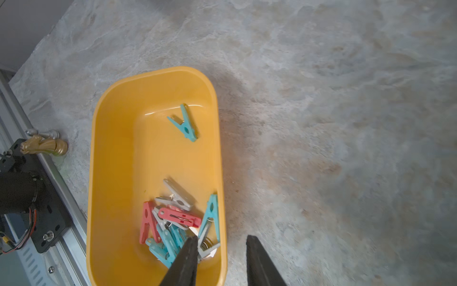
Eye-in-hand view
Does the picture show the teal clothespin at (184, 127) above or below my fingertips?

above

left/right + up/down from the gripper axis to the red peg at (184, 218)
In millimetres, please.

50 left; 80 down

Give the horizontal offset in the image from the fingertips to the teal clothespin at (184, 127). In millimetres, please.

56 left

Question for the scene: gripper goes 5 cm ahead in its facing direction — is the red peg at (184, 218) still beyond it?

yes

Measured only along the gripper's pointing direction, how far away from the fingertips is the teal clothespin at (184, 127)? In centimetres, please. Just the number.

16.3

